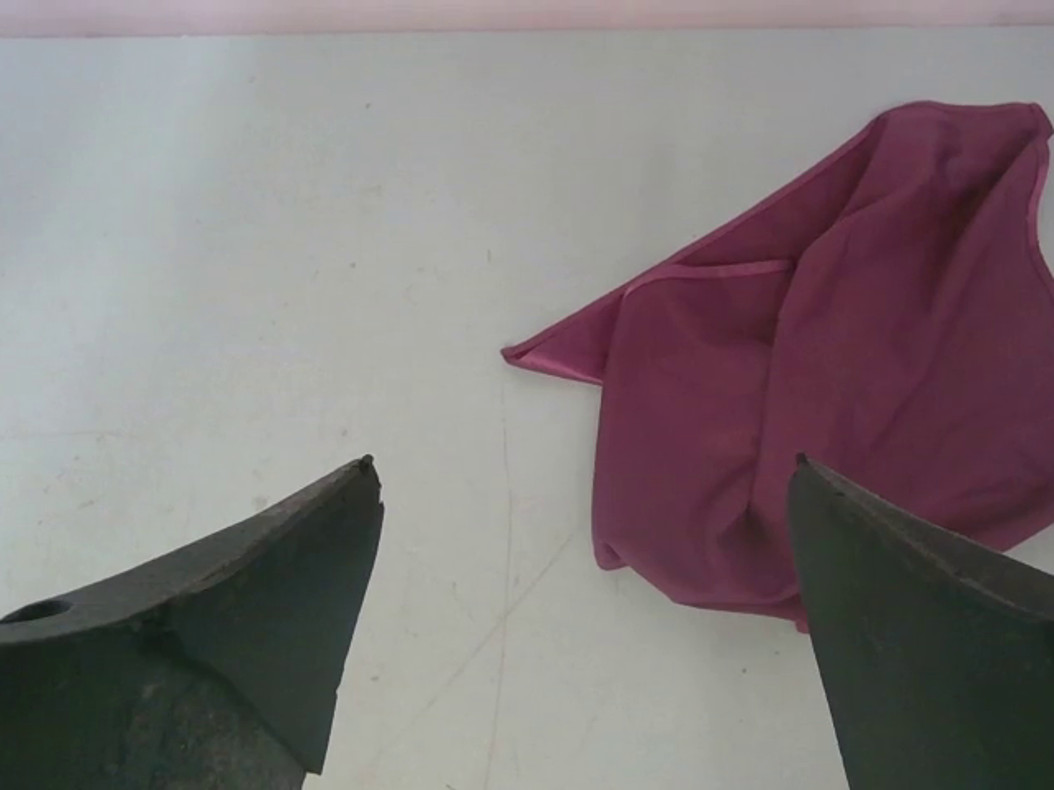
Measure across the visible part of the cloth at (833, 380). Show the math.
Real size: about 34.0 cm
Edge pixels: (593, 489), (1053, 282)
Size in the image = sqrt((1053 - 593)^2 + (489 - 282)^2) = 504 px
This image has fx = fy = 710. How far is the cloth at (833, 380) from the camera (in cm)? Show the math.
Distance from the camera = focal length * real size / size in the image = 710 * 34.0 / 504 = 47.9 cm
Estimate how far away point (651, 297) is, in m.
0.488
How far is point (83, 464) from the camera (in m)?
0.490
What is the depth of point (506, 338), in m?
0.503
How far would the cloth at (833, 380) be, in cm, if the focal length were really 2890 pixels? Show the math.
Distance from the camera = focal length * real size / size in the image = 2890 * 34.0 / 504 = 195.0 cm
